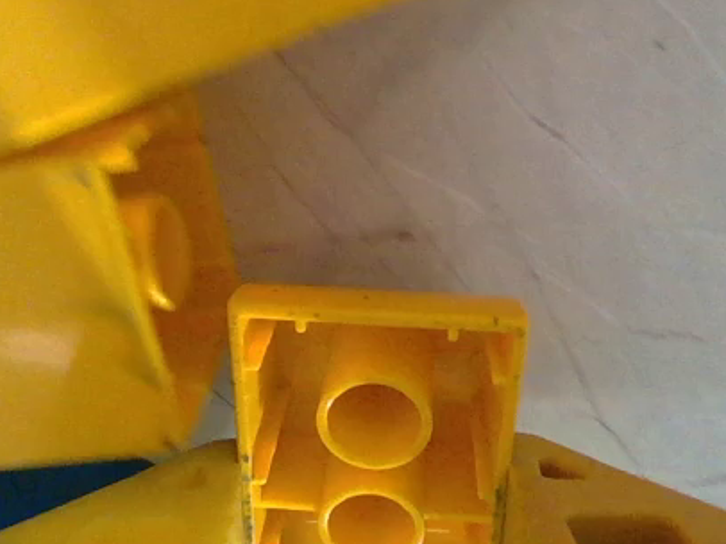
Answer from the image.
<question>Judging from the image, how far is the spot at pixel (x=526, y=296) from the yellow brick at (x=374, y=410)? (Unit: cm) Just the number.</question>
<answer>3</answer>
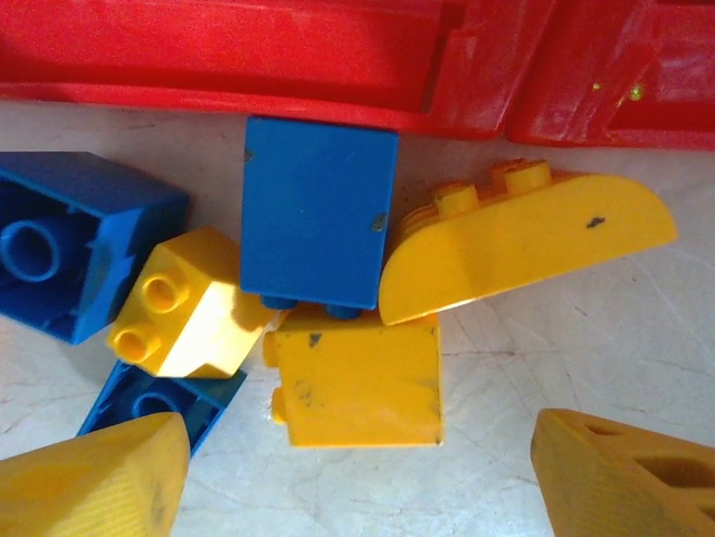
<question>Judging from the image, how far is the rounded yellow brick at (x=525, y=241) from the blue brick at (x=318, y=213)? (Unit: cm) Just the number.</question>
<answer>4</answer>
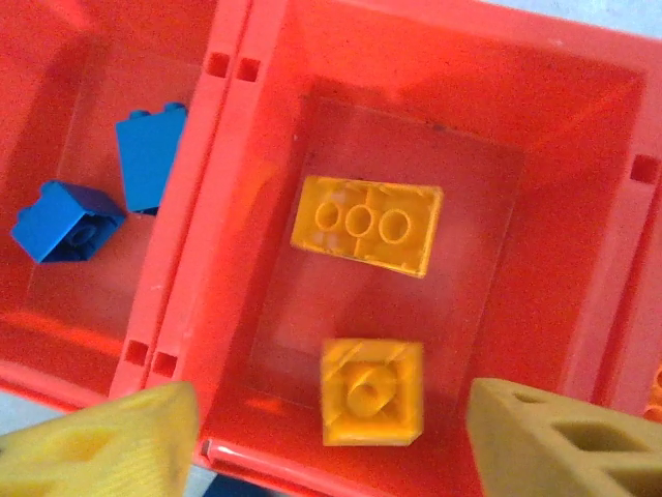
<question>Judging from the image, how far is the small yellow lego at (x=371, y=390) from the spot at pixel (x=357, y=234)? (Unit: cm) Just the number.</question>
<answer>6</answer>
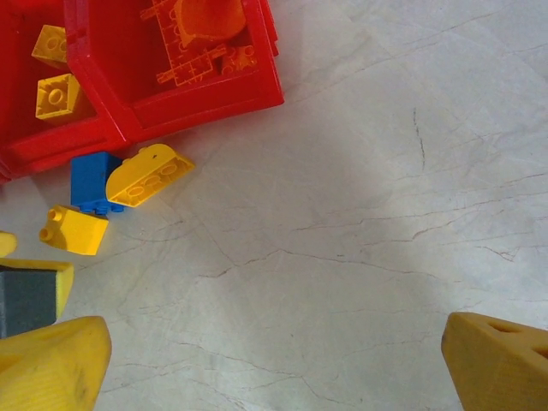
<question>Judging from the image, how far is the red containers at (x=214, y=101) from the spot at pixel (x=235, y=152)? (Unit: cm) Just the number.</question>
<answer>5</answer>
